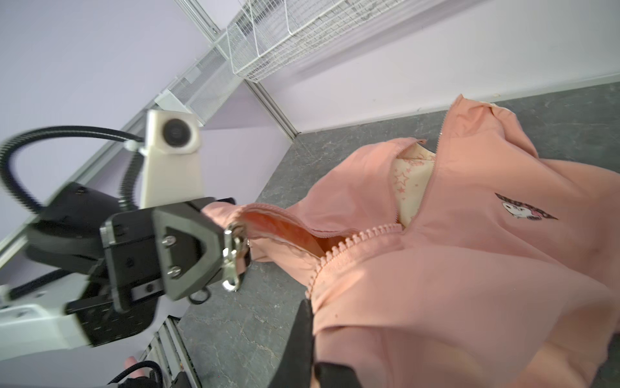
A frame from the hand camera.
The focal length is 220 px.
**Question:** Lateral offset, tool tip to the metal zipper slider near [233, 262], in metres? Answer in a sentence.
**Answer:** The left-right offset of the metal zipper slider near [233, 262] with respect to the end effector is 0.043 metres left.

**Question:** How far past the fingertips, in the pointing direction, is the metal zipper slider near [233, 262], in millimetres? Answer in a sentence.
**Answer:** Measured along the approach axis, the fingertips are short of the metal zipper slider near [233, 262] by 30 millimetres.

